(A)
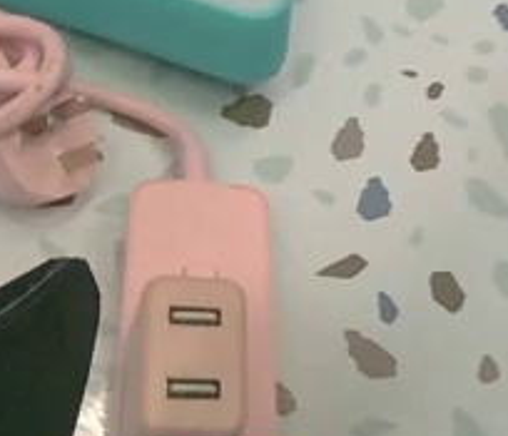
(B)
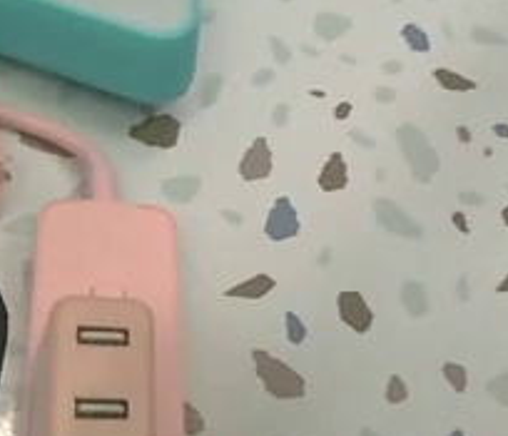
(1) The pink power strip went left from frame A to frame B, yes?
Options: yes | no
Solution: yes
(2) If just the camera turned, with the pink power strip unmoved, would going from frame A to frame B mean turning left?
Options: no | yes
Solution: no
